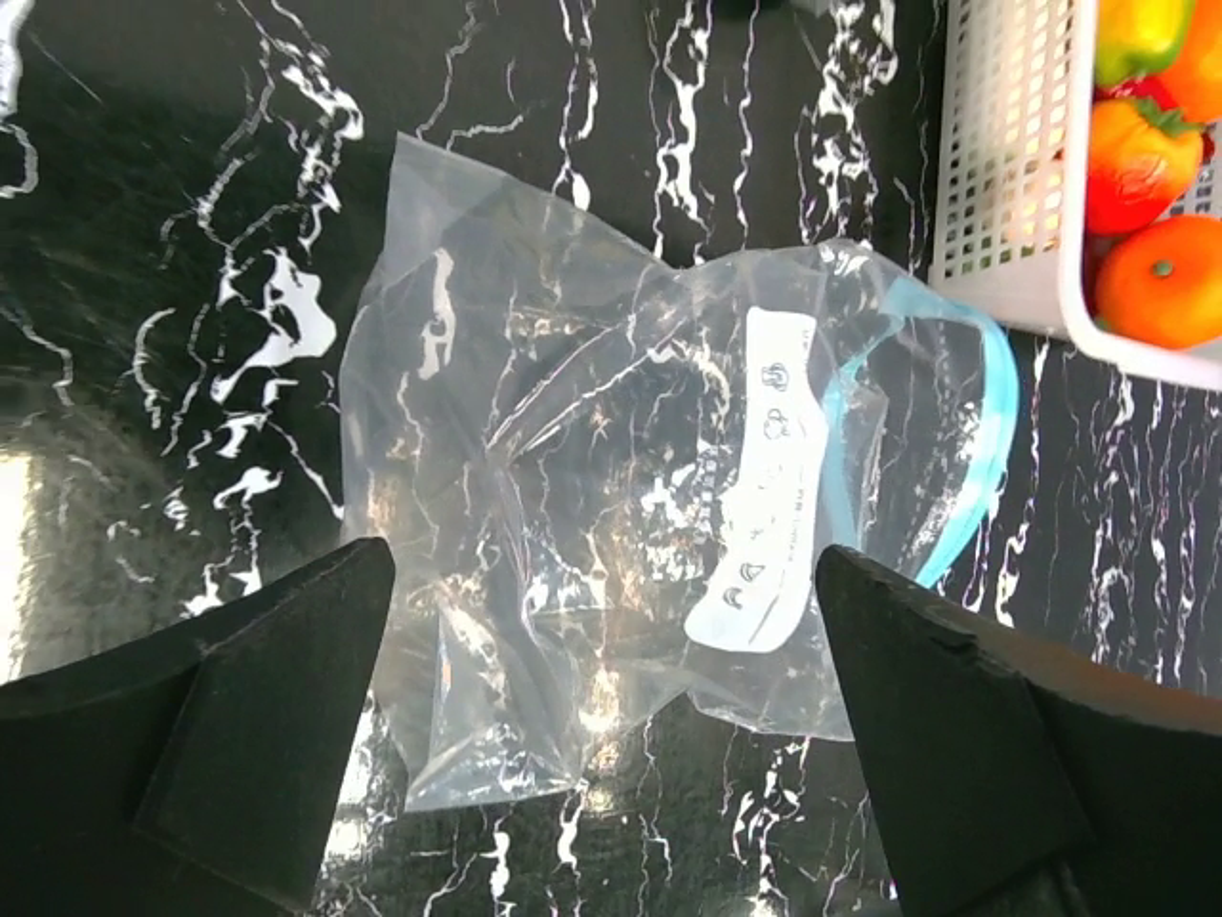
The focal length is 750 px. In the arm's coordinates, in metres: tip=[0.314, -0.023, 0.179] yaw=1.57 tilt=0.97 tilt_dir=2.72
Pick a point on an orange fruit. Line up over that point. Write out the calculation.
Orange fruit: at (1159, 277)
Going straight down, the gripper lands at: (391, 509)
Gap right in the picture ~ 0.392 m
Gap up in the picture ~ 0.123 m
Picture right, in the arm's axes = (cos(yaw), sin(yaw)) = (cos(1.57), sin(1.57)) = (0.001, 1.000)
Picture up, in the arm's axes = (-sin(yaw), cos(yaw)) = (-1.000, 0.001)
Move = gap right * picture right + gap up * picture up = 0.392 * (0.001, 1.000) + 0.123 * (-1.000, 0.001) = (-0.123, 0.392) m
Target = tip + move = (0.314, -0.023) + (-0.123, 0.392) = (0.191, 0.369) m
Length of the move = sqrt((-0.123)**2 + 0.392**2) = 0.411 m
Lined up before the move (within 0.02 m)? 0.411 >= 0.02, so no
